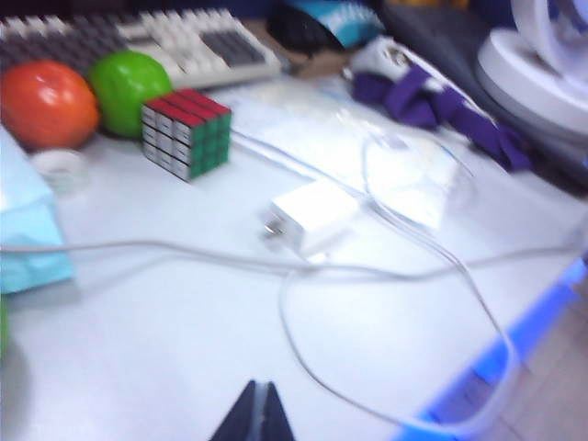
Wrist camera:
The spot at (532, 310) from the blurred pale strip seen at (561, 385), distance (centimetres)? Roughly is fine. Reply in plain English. Around 106 cm.
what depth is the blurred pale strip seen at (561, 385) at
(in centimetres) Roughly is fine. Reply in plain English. I'd estimate 118 cm.
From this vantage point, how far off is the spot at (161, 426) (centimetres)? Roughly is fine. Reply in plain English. It's about 23 cm away.
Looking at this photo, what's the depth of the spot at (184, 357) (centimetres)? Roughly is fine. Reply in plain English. Maybe 26 cm.
